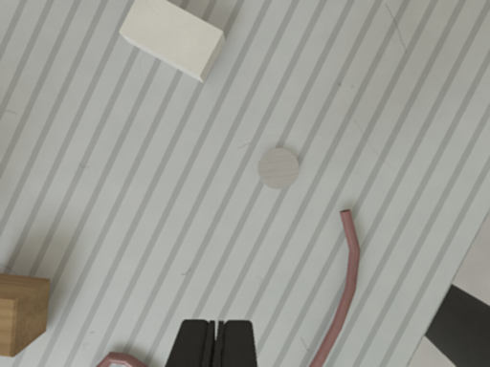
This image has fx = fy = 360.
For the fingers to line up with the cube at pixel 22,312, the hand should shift 0.101 m left.
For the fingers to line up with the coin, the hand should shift 0.025 m right.
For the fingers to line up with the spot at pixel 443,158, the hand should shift 0.114 m right.
